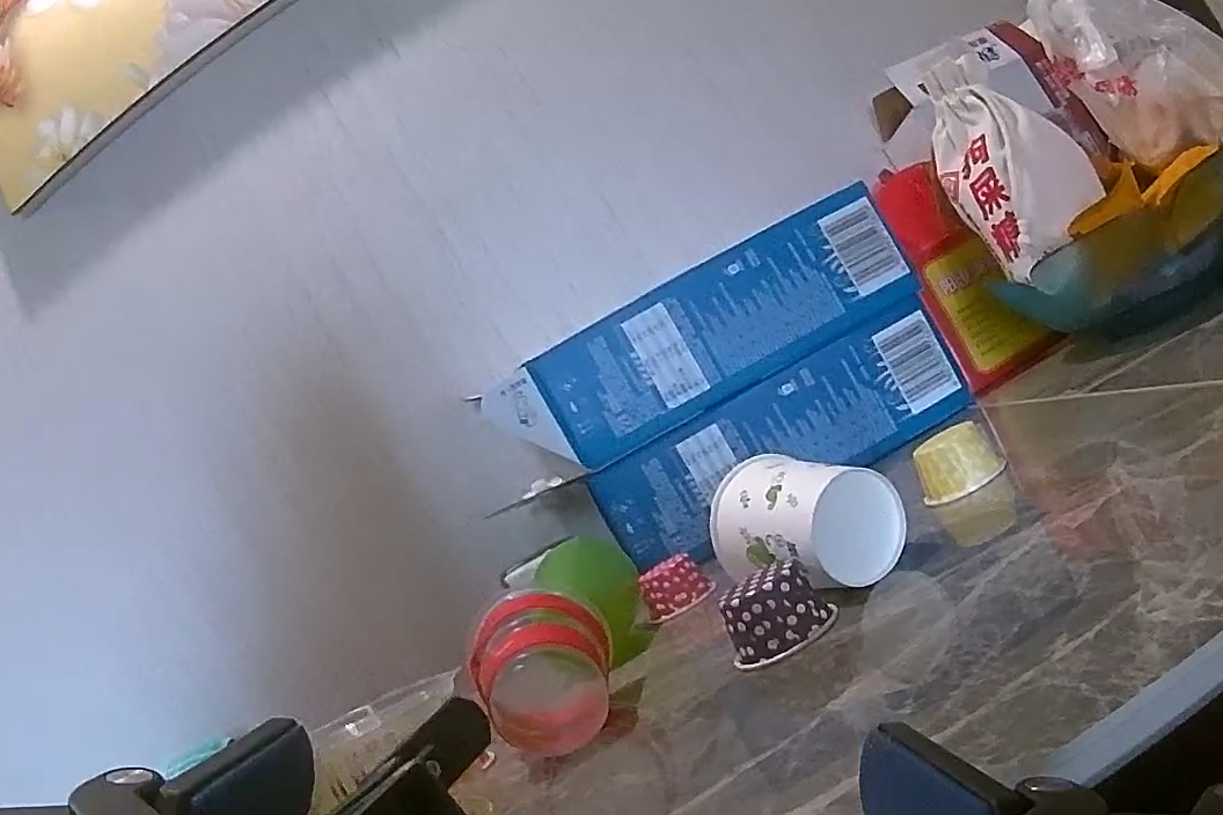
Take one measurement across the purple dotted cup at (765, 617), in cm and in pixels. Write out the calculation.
Actual span ≈ 4.0 cm
Edge pixels: (730, 637), (814, 591)
Apparent span = √((814 − 730)² + (637 − 591)²) = 96 px
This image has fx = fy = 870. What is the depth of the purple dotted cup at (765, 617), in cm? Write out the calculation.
Distance from the camera = focal length × actual span / apparent span = 870 × 4.0 / 96 = 36.2 cm
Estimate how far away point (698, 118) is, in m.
0.90
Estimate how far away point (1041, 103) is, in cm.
75.1
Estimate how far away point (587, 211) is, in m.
0.91
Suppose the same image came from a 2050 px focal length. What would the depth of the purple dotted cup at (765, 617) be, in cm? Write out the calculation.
Distance from the camera = focal length × actual span / apparent span = 2050 × 4.0 / 96 = 85.4 cm
